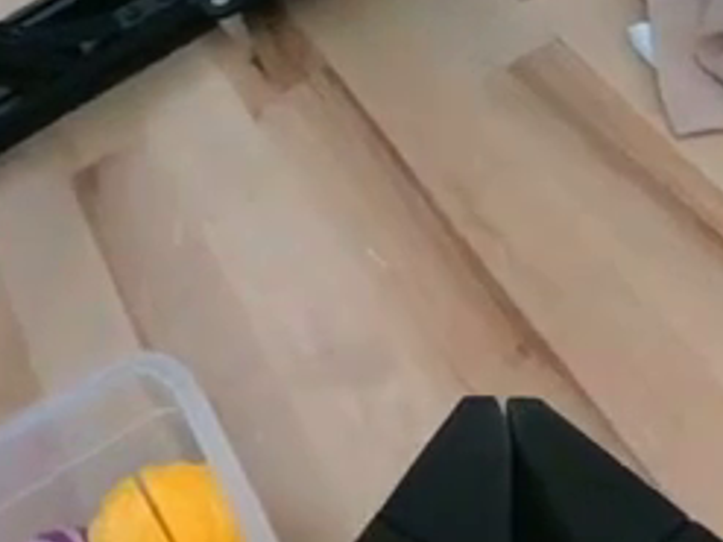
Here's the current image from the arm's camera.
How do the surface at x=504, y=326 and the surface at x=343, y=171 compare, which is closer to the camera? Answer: Should be the surface at x=504, y=326.
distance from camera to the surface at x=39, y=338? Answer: Roughly 43.2 centimetres from the viewpoint.
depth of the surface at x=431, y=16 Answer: Maybe 47.2 centimetres.
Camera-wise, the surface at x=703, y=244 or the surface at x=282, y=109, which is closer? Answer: The closer one is the surface at x=703, y=244.
